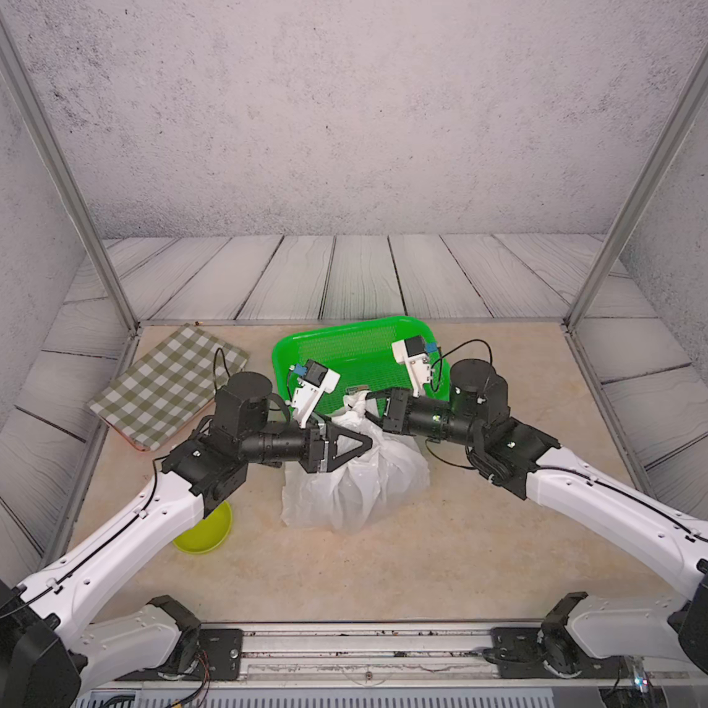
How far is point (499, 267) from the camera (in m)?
1.15
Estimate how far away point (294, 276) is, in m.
1.17
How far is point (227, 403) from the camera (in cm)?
55.8
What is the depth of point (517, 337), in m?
1.22
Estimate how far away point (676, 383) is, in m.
0.91
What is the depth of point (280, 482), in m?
0.86
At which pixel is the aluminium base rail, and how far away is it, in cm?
(455, 655), 75.9 cm
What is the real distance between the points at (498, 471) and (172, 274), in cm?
90.8
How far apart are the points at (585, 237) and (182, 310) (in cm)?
101.5
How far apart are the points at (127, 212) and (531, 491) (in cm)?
96.0
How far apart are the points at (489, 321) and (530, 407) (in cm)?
28.7
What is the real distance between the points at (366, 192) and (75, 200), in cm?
61.4
